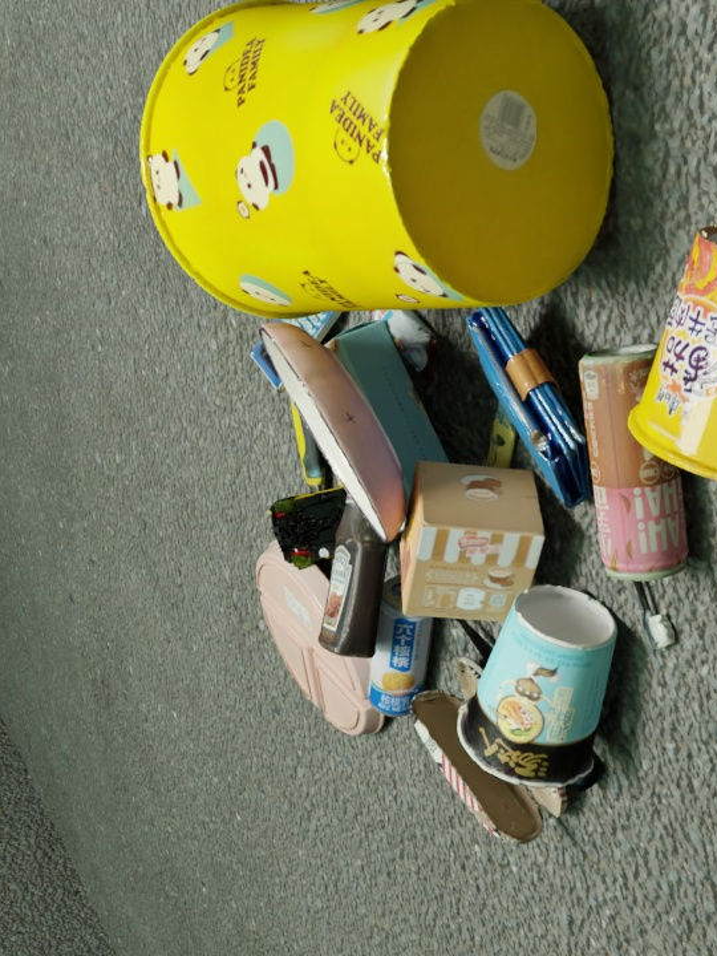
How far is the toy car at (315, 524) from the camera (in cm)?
116.4
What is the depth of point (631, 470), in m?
0.763
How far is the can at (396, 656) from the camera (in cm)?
113.4
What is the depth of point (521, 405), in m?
0.842
